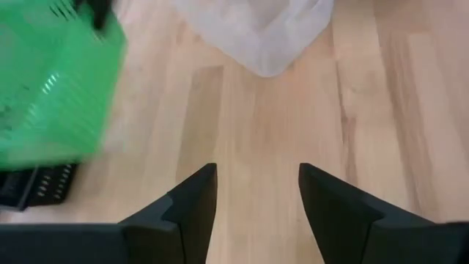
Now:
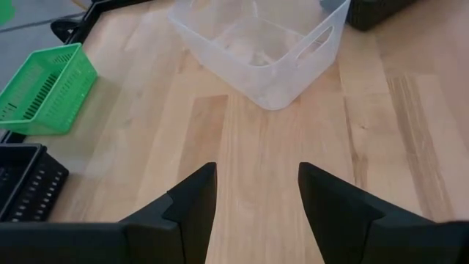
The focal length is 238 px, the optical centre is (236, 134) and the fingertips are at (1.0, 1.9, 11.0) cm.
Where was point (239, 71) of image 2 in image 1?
[233, 41]
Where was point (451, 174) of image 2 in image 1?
[433, 131]
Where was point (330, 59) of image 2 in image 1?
[325, 24]
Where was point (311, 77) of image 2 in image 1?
[305, 42]
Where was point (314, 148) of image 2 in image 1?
[306, 112]
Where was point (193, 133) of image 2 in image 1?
[193, 104]
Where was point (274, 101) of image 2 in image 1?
[269, 68]
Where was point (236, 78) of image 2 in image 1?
[232, 47]
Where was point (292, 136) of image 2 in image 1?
[286, 102]
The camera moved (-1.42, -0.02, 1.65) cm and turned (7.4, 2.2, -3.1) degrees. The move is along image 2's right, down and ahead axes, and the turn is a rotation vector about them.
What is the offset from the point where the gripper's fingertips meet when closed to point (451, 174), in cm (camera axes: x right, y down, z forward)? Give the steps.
Match in image 1: (433, 131)
Lens distortion: small
With the camera's turn undone = (433, 131) rotated by (-7.4, -2.2, 3.1) degrees = (419, 172)
Disparity in x = 419 - 451 = -32 px
Pixels from centre = 419 - 236 = 183 px
Depth = (focal length * move right - pixels from centre * move ahead) / disparity = (238 * (-1.42) - 183 * 1.65) / (-32) = (-337.96 - 301.95) / (-32) = -639.91 / (-32) = 20.0 cm
Right of the camera ~ 18.3 cm
Down from the camera ~ 3.4 cm
From the fingertips = (right, down, depth) - fingertips = (18.3, 3.4, 20.0) - (1.0, 1.9, 11.0) = (17.3, 1.5, 9.0) cm
Between the fingers? no
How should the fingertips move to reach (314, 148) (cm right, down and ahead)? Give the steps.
Match in image 1: (306, 112)
Lens distortion: small
With the camera's turn undone = (306, 112) rotated by (-7.4, -2.2, 3.1) degrees = (296, 146)
Disparity in x = 296 - 314 = -18 px
Pixels from centre = 296 - 236 = 60 px
Depth = (focal length * move right - pixels from centre * move ahead) / disparity = (238 * (-1.42) - 60 * 1.65) / (-18) = (-337.96 - 99) / (-18) = -436.96 / (-18) = 24.3 cm
Right of the camera = (x - centre x) * depth / focal length = (314 - 236) * 24.3 / 238 = 8.0 cm
Down from the camera = (y - centre y) * depth / focal length = (148 - 134) * 24.3 / 238 = 1.4 cm
From the fingertips = (right, down, depth) - fingertips = (8.0, 1.4, 24.3) - (1.0, 1.9, 11.0) = (7.0, -0.5, 13.3) cm
Between the fingers? no
